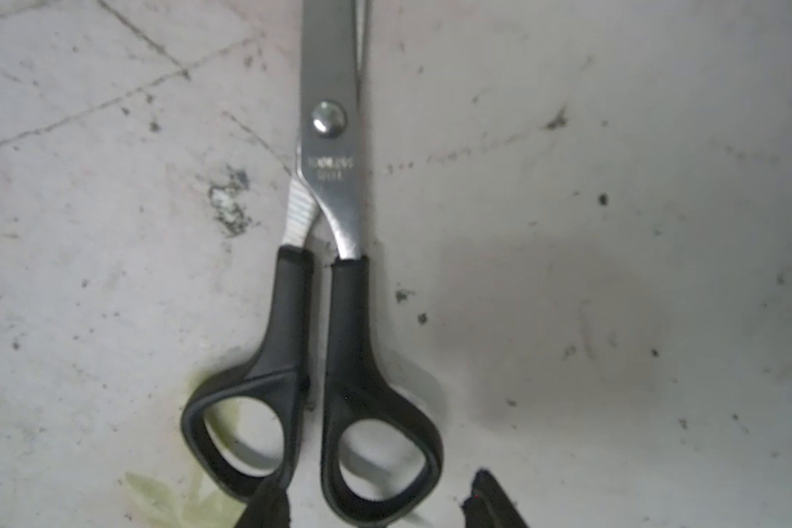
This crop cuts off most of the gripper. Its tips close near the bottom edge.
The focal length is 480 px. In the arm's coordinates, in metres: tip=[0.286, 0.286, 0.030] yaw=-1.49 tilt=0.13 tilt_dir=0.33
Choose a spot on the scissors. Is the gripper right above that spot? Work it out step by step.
Scissors: pixel (268, 378)
Spot straight below the gripper: (377, 437)
Error right in the picture: about -0.024 m
Error up in the picture: about 0.017 m
Picture right, in the arm's axes = (cos(yaw), sin(yaw)) = (cos(-1.49), sin(-1.49)) = (0.081, -0.997)
Picture up, in the arm's axes = (-sin(yaw), cos(yaw)) = (0.997, 0.081)
Move = error right * picture right + error up * picture up = -0.024 * (0.081, -0.997) + 0.017 * (0.997, 0.081) = (0.015, 0.025) m
New position = tip + move = (0.286, 0.286) + (0.015, 0.025) = (0.301, 0.311) m
Length of the move = sqrt(0.015^2 + 0.025^2) = 0.029 m
Lined up (within 0.02 m)? 0.029 >= 0.02, so no
